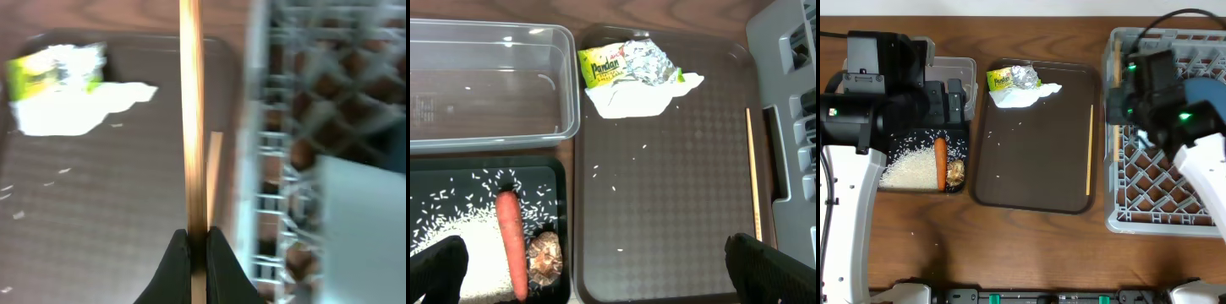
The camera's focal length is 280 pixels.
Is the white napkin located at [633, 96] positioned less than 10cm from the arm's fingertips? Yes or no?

No.

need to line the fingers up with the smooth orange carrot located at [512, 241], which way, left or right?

Left for the smooth orange carrot located at [512, 241].

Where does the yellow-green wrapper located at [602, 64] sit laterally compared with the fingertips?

I'd say 0.7cm to the right.

